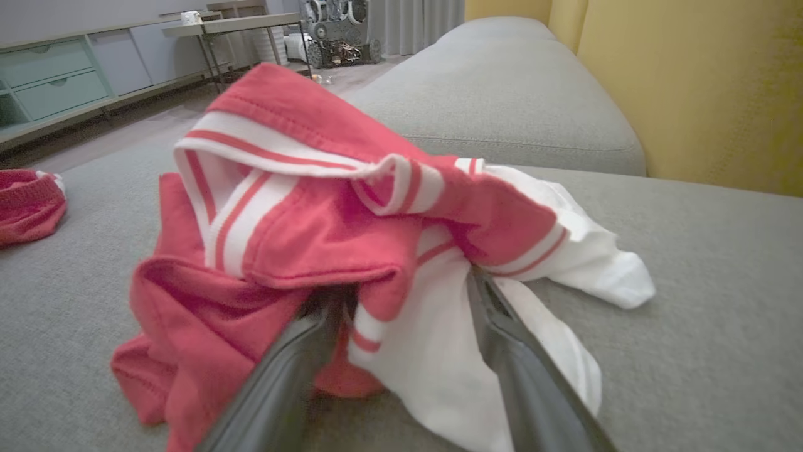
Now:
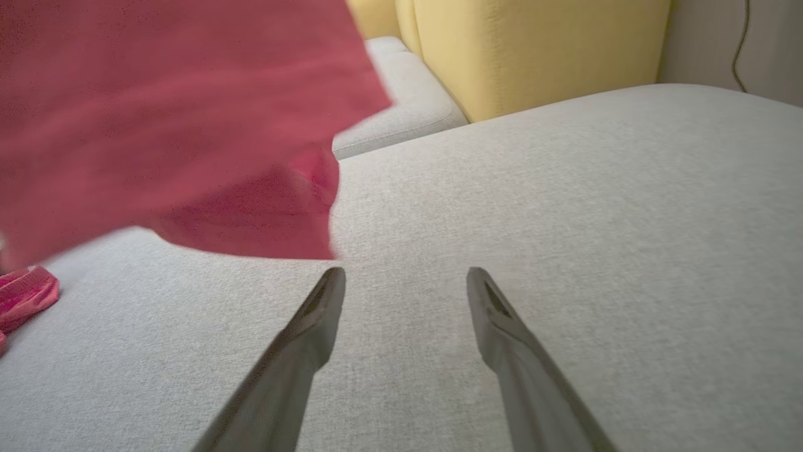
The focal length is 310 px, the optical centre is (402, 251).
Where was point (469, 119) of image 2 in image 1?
[650, 161]
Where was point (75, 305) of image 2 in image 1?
[59, 261]
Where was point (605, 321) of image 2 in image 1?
out of view
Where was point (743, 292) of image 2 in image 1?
out of view
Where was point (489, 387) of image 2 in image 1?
out of view
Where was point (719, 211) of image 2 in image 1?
out of view
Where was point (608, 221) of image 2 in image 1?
out of view
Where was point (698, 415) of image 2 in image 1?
out of view
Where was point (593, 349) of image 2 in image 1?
out of view
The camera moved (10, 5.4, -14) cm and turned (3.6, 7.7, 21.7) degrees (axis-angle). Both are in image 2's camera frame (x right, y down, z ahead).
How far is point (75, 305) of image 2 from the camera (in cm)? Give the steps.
In image 1: (59, 261)
Lens distortion: too large to triangulate
Depth by eye: about 30.5 cm
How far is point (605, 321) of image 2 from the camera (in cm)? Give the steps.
In image 1: out of view, so can't triangulate
Depth by eye: about 16.3 cm
